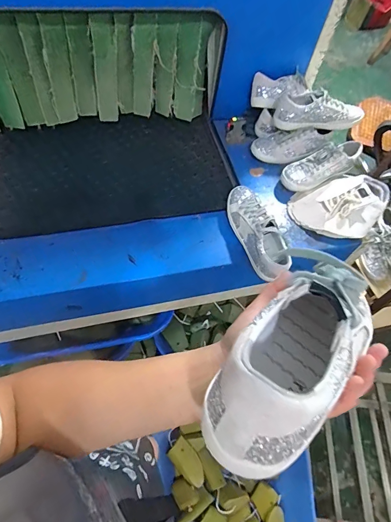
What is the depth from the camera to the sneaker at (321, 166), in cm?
91.0
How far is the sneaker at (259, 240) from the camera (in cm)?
77.9
